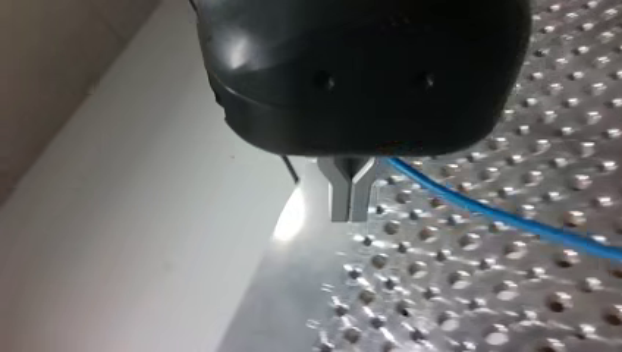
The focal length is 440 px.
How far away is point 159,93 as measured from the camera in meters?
1.982

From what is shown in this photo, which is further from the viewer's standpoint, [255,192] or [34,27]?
[34,27]

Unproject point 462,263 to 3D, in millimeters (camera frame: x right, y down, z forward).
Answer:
(69, 35, 210)

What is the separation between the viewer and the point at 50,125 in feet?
7.135

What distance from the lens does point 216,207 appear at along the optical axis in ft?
4.506

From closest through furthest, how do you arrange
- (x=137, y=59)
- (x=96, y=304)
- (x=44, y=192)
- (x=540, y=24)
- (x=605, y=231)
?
(x=605, y=231)
(x=540, y=24)
(x=96, y=304)
(x=44, y=192)
(x=137, y=59)

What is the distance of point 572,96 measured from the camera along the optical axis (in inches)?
9.30

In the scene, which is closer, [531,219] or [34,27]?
[531,219]

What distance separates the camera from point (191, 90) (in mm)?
1872

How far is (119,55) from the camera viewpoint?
242.9cm

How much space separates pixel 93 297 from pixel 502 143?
1.444m

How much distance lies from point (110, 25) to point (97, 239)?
1.365 m

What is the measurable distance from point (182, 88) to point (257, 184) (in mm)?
798

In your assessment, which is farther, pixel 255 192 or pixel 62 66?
pixel 62 66

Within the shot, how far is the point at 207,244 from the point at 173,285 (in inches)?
5.74

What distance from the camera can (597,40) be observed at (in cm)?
25.0

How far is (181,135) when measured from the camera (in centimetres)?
170.1

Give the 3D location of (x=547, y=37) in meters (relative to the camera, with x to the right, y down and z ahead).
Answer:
(0.138, -0.091, 0.267)

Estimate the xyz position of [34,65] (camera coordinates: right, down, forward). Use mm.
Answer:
(-1313, -582, 2082)

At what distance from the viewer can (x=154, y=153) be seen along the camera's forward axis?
171.0 centimetres

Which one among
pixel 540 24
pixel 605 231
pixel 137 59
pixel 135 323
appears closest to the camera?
pixel 605 231

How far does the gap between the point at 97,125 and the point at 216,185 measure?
3.189 feet

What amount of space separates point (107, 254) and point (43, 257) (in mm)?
356
